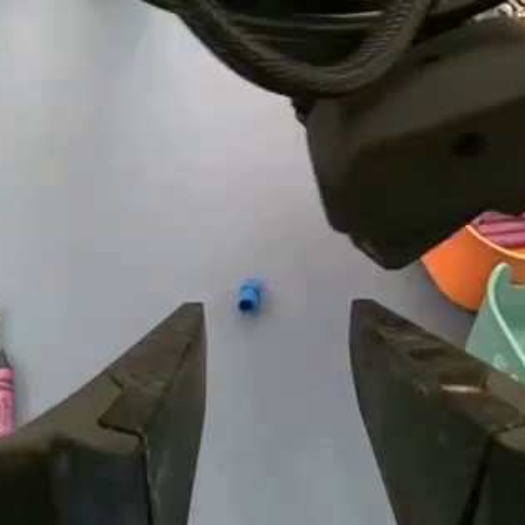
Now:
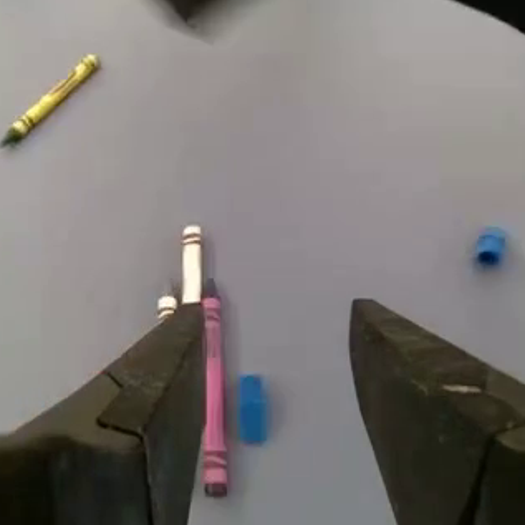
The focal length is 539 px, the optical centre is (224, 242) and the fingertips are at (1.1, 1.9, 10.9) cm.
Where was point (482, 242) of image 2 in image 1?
[243, 292]
